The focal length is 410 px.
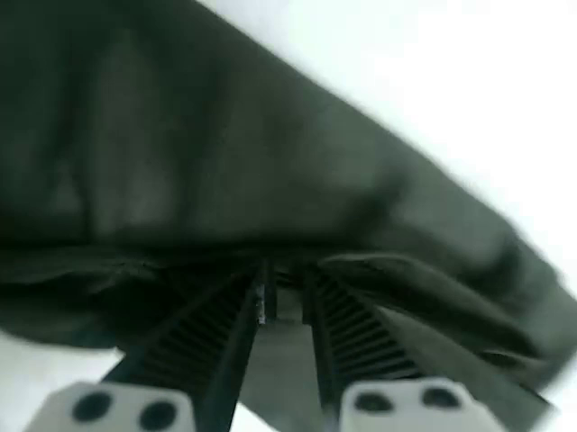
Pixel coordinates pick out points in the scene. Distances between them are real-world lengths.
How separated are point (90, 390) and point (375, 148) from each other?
10.7 centimetres

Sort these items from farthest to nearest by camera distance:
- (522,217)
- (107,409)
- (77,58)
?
(522,217) > (77,58) > (107,409)

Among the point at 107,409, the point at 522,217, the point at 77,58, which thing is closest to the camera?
the point at 107,409

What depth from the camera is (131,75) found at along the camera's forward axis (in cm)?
13.3

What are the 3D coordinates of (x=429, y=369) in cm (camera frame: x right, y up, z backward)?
(2.8, -3.3, -8.8)

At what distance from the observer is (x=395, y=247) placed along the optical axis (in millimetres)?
145

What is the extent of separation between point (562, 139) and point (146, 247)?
0.159 m

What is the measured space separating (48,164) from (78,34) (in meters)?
0.043

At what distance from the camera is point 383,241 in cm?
14.5

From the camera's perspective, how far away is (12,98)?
131mm

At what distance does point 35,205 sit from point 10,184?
0.010m

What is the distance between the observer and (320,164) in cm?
13.9

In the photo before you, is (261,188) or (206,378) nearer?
(206,378)

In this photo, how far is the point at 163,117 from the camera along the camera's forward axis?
136 mm

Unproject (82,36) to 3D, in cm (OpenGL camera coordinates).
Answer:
(-6.8, 5.7, -12.9)

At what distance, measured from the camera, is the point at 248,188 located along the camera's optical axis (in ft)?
0.458

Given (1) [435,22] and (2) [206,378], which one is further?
(1) [435,22]

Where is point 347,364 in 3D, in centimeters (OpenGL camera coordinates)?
(1.1, -3.2, -8.7)

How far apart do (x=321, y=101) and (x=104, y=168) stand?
77mm

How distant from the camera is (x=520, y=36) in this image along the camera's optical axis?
14.4 cm

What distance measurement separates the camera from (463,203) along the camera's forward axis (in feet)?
0.487

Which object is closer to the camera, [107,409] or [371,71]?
[107,409]
